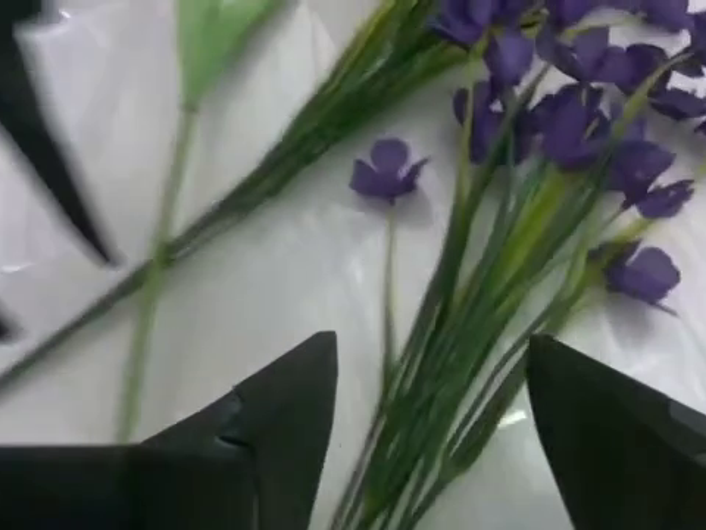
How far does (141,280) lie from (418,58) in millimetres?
148

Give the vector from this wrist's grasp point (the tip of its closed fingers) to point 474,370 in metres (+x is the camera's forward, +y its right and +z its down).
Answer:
(0.047, 0.021, 0.016)

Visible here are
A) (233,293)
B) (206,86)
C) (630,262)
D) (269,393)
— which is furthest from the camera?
(206,86)

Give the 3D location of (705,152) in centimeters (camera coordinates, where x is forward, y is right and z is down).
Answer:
(18.1, 14.3, -4.6)

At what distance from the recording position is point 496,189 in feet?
0.60

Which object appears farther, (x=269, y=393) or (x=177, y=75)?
(x=177, y=75)

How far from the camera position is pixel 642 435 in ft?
0.20

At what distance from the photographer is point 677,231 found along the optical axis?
16.9cm

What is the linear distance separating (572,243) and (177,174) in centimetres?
16.7

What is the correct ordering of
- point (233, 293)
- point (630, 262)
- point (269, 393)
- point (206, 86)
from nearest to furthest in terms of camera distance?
point (269, 393) < point (630, 262) < point (233, 293) < point (206, 86)

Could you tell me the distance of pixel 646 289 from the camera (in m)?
0.15

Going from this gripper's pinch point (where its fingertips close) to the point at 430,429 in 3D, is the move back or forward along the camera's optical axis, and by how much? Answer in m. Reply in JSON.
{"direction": "forward", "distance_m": 0.041}

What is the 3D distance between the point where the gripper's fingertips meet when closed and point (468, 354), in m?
0.05

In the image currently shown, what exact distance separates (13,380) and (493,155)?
0.20m

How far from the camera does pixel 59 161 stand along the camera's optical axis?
12.7cm

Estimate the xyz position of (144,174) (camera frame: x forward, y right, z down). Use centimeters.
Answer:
(21.8, -9.1, -4.0)

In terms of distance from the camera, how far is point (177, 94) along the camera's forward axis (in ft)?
0.78

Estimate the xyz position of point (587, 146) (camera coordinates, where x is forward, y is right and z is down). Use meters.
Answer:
(0.161, 0.083, -0.042)

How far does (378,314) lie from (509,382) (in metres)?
0.05

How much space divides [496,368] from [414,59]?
0.445 ft

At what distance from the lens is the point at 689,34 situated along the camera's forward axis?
0.20 meters

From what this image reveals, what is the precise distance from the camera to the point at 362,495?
148 millimetres

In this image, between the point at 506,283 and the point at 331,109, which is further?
the point at 331,109

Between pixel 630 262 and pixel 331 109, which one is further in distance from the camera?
pixel 331 109

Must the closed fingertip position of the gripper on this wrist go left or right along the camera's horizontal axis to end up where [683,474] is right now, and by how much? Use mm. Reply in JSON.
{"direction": "right", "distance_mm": 21}

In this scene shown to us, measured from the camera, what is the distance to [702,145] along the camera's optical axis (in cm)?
18.2

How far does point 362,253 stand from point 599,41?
0.396ft
